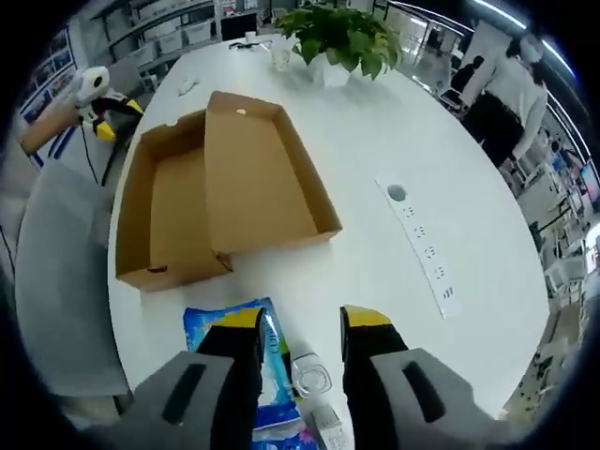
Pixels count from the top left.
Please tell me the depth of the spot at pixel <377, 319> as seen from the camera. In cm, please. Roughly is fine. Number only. 9
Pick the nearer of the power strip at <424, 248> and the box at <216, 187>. box
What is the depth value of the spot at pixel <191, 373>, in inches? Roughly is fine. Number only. 2
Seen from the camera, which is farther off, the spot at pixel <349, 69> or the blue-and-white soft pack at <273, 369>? spot at pixel <349, 69>
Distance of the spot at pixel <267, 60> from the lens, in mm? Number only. 654
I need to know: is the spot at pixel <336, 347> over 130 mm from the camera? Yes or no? yes
